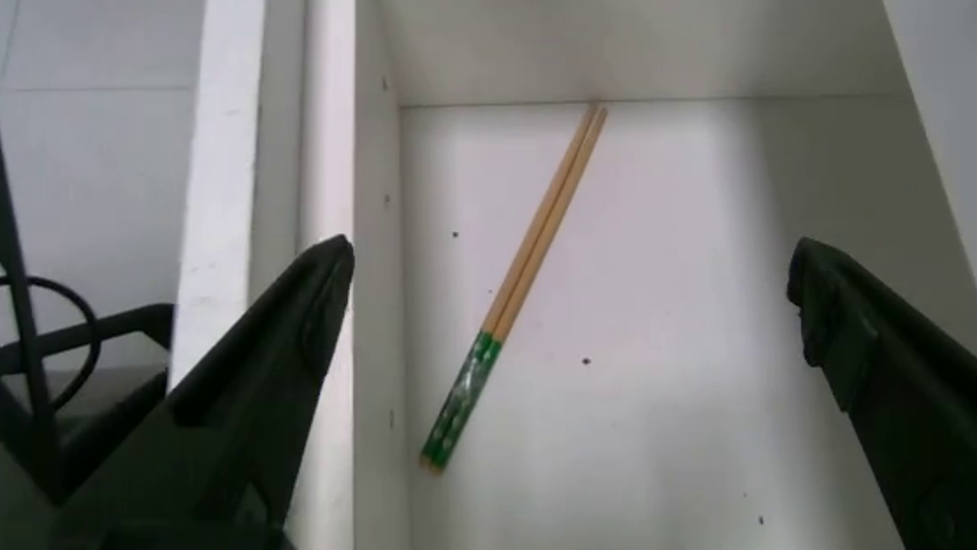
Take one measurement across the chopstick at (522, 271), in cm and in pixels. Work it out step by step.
Actual size: about 23.4 cm
Opposite edges: (429, 467), (600, 109)
Size in pixels = sqrt((600 - 429)^2 + (467 - 109)^2) = 397 px
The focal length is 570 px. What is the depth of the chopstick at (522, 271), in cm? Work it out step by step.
Distance from the camera = focal length * actual size / size in pixels = 570 * 23.4 / 397 = 33.6 cm
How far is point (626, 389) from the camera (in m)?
0.310
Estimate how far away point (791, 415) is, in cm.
31.1
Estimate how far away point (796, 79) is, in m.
0.357
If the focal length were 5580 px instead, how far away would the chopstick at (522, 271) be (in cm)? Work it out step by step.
Distance from the camera = focal length * actual size / size in pixels = 5580 * 23.4 / 397 = 328.9 cm
